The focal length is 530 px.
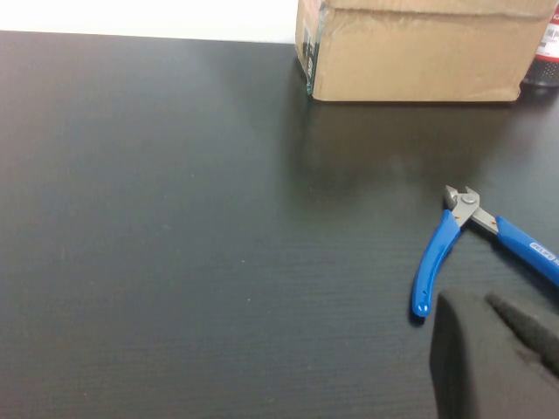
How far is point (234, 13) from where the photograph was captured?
586 mm

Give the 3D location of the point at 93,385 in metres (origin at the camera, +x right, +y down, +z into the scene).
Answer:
(-0.084, 0.078, 0.244)

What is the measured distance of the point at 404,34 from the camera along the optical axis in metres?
0.442

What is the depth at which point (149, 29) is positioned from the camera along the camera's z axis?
1.932ft

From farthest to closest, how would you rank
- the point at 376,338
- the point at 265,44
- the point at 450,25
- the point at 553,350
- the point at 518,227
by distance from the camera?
the point at 265,44 → the point at 450,25 → the point at 518,227 → the point at 376,338 → the point at 553,350

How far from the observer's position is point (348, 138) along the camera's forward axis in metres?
0.429

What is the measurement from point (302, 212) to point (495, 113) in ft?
0.754

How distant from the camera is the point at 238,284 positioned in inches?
11.68

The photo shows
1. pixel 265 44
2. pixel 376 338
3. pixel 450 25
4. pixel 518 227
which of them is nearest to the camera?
pixel 376 338

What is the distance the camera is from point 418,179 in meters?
0.387

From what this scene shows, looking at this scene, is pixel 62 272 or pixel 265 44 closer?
pixel 62 272

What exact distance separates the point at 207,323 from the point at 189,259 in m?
0.049

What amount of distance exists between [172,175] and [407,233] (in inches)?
6.57

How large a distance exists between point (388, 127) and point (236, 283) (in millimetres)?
220

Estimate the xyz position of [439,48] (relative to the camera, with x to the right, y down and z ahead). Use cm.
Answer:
(13.9, -14.4, 45.3)

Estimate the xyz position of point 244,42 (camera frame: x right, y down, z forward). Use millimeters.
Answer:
(-34, -191, 581)

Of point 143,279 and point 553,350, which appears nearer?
point 553,350

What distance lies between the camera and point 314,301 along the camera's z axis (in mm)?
289

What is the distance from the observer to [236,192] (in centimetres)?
36.4

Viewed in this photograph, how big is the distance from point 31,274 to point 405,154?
10.92 inches

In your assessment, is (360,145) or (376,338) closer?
(376,338)

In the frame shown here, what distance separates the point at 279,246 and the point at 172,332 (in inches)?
3.40

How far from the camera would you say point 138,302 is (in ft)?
0.929
